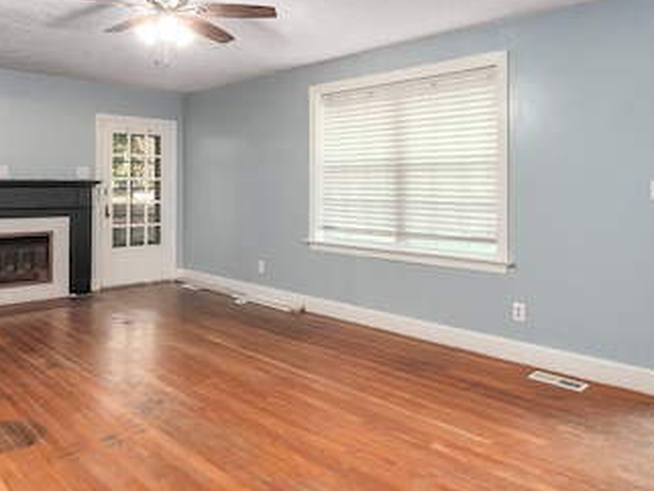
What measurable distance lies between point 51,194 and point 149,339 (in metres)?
2.46

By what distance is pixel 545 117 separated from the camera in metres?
3.80

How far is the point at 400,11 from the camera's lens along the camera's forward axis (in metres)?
3.70

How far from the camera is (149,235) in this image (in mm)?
6949

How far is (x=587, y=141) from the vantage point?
3.62m

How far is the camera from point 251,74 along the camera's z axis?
226 inches

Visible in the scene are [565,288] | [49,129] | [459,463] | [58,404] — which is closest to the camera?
[459,463]

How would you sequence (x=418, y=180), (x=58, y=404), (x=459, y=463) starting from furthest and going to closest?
(x=418, y=180)
(x=58, y=404)
(x=459, y=463)

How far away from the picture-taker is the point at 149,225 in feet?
22.8

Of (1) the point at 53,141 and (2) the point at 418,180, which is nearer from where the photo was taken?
(2) the point at 418,180

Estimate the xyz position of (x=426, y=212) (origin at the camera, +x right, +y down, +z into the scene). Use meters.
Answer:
(0.80, -0.28, 4.58)

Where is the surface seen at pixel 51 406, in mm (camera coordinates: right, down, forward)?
(-1501, 865, 3059)

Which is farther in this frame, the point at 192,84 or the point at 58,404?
the point at 192,84

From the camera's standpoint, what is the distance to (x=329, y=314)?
5.32 meters

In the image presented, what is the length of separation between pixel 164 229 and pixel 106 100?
5.61ft

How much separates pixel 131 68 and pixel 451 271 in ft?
12.1

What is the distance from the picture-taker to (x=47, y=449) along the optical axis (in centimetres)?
258

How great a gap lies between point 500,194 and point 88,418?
2999 millimetres

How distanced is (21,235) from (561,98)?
5194mm

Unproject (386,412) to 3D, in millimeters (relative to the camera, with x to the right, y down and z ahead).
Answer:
(310, 886, 3093)

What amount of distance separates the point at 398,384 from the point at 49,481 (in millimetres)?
1993

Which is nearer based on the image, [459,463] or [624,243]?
[459,463]

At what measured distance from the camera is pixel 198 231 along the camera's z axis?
6.94 meters
